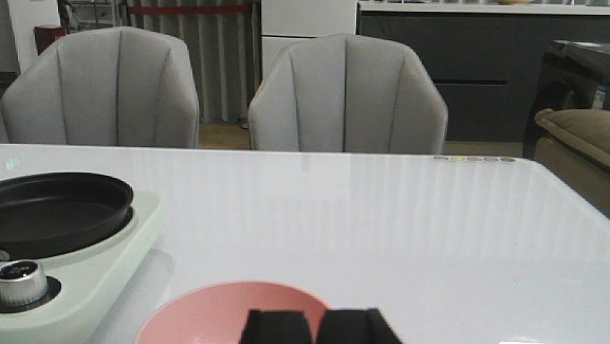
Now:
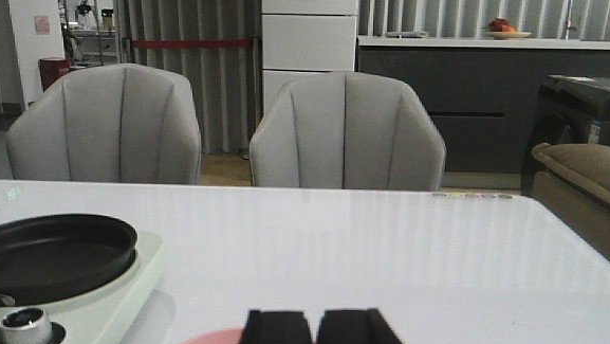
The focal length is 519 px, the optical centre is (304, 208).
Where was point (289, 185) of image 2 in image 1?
[288, 149]
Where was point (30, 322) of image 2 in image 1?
[24, 274]
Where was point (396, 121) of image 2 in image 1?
[398, 84]
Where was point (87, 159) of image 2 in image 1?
[84, 124]
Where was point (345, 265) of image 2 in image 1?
[344, 225]
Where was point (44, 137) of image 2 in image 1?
[40, 101]
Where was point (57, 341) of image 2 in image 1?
[53, 294]
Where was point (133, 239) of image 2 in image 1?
[130, 197]
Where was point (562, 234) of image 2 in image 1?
[565, 195]
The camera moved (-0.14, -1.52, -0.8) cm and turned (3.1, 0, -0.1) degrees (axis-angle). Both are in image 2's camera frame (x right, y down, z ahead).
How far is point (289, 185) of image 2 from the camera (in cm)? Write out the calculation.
Same point in image 1: (288, 149)
Lens distortion: small
With the camera's turn undone = (288, 149) rotated by (-3.1, 0, 0.1) degrees = (288, 177)
Parallax in y = 177 - 185 = -8 px, too small to triangulate
Depth by eye ≈ 132.9 cm
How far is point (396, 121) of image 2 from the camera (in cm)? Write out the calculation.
Same point in image 1: (398, 84)
Lens distortion: small
With the camera's turn undone = (398, 84) rotated by (-3.1, 0, 0.1) degrees = (397, 113)
Parallax in y = 113 - 121 = -8 px, too small to triangulate
Depth by eye ≈ 131.1 cm
